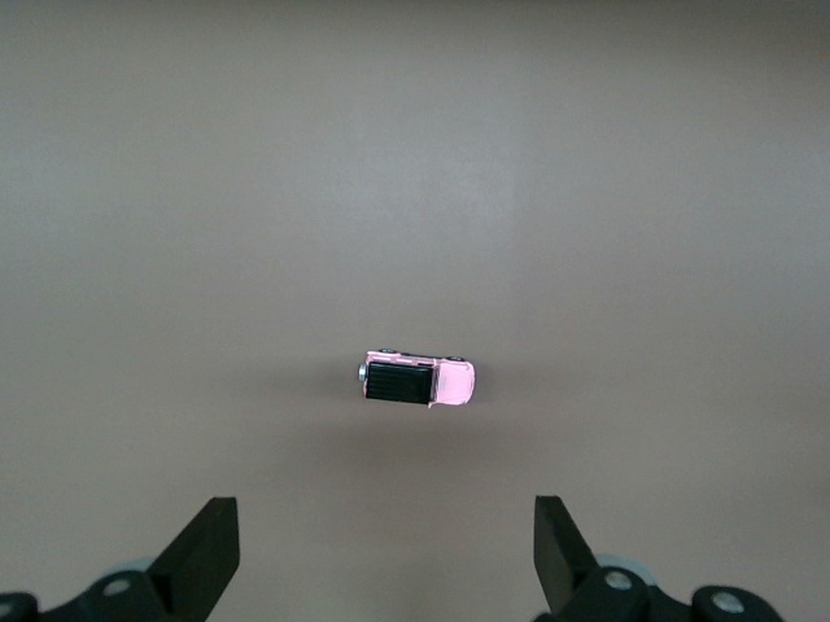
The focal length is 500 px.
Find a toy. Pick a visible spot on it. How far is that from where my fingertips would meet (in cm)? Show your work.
Where the fingertips would meet: at (387, 506), depth ≈ 16.4 cm
Toy: at (393, 376), depth ≈ 55.1 cm
Ahead = object depth - fingertip depth = 55.1 - 16.4 = 38.7 cm
Right of the fingertips ≈ -1.7 cm
Down from the fingertips ≈ 0.3 cm
Total distance = √(ahead² + right² + down²) = √(38.7² + (-1.7)² + 0.3²) = 38.7 cm
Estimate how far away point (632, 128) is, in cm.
57.1
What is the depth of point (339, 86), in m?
0.57
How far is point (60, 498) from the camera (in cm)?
61.3
